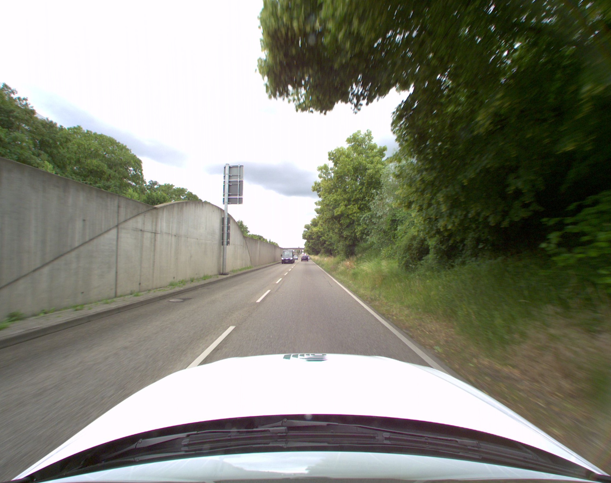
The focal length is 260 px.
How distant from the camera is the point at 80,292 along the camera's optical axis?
23.1 feet

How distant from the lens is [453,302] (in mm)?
5755

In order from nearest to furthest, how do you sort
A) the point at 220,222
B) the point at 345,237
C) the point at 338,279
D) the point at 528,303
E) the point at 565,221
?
the point at 565,221 < the point at 528,303 < the point at 338,279 < the point at 220,222 < the point at 345,237

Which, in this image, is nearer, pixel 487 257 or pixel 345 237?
pixel 487 257

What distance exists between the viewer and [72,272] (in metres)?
6.84

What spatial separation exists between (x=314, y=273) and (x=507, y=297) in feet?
54.9

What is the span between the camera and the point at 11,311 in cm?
531

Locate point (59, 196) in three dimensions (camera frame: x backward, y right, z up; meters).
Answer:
(-6.48, -6.06, 1.08)

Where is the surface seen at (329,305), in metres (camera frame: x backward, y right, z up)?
(-7.95, 0.72, -1.92)

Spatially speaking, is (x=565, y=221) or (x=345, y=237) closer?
(x=565, y=221)

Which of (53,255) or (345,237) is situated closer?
(53,255)

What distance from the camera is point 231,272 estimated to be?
69.0ft

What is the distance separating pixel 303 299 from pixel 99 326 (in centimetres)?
565

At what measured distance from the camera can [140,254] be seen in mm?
9642

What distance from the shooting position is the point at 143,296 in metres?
8.62

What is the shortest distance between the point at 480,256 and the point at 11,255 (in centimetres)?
1150

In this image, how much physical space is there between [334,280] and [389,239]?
4.47 metres

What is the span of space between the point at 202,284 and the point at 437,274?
34.0 feet

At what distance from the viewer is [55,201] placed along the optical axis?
6.37 metres

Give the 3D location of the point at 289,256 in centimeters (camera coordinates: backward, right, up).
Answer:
(-4828, -290, -277)

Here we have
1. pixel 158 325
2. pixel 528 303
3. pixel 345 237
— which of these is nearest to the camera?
pixel 528 303

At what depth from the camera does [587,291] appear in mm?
3734

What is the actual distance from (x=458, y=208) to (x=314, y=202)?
18.3 metres
